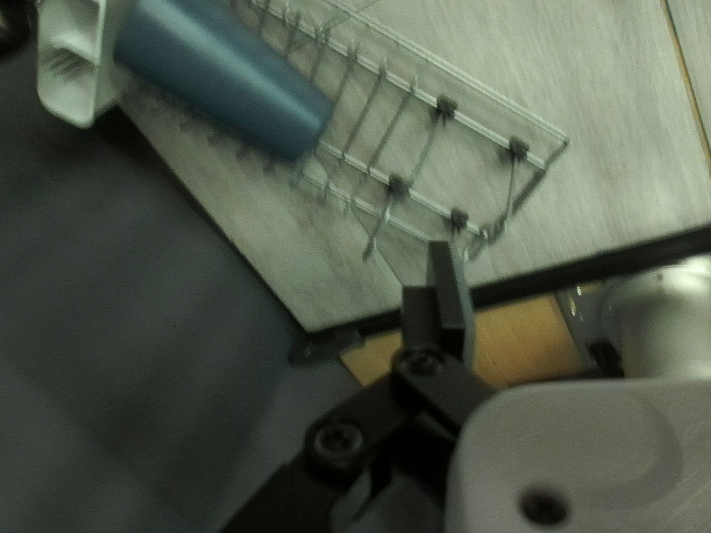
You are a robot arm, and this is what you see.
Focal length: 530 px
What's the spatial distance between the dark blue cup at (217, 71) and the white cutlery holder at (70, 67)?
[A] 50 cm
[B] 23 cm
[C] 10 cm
C
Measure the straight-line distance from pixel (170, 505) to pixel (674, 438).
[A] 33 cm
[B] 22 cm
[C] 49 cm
C
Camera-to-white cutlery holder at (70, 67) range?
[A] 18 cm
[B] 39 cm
B
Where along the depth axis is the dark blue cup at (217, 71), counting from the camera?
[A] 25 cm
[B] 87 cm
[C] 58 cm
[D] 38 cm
D
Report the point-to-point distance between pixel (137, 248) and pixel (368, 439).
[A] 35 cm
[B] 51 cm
B
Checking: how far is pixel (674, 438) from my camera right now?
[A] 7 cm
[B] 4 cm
A
